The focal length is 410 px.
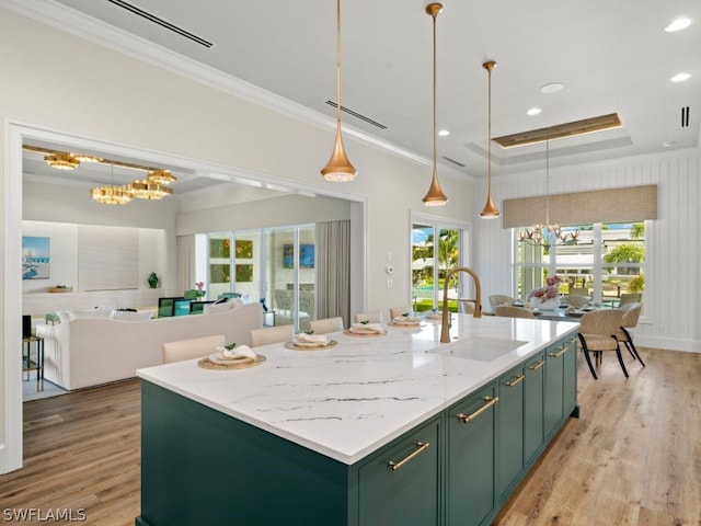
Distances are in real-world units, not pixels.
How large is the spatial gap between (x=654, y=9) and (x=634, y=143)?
366cm

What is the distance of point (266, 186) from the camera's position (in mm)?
4371

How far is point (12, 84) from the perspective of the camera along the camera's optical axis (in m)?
2.60

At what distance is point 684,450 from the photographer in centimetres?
298

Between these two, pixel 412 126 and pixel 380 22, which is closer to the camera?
pixel 380 22

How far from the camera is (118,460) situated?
2.81m

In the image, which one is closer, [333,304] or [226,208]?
[333,304]

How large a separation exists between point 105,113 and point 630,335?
6125mm

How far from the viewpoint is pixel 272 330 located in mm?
2889

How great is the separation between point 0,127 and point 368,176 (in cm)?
379

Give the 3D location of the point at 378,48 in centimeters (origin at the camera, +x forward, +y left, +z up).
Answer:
(327, -23, 173)

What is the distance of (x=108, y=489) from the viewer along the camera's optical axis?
246 centimetres

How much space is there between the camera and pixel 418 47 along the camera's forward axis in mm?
3250

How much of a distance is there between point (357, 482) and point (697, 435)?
3.52m

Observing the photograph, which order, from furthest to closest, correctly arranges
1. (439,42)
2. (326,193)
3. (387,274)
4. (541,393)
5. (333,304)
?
(333,304)
(387,274)
(326,193)
(439,42)
(541,393)

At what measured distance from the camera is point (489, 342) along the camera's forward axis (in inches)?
111

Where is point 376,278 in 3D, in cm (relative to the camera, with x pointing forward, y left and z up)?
(555, -35, -22)

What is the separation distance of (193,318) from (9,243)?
274 cm

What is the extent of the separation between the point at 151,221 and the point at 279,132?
256 inches

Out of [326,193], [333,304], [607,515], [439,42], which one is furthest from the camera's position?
[333,304]

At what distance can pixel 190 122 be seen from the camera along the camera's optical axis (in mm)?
3523

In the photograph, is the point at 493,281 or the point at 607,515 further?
the point at 493,281

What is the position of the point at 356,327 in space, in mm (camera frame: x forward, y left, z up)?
(2916, -43, -461)
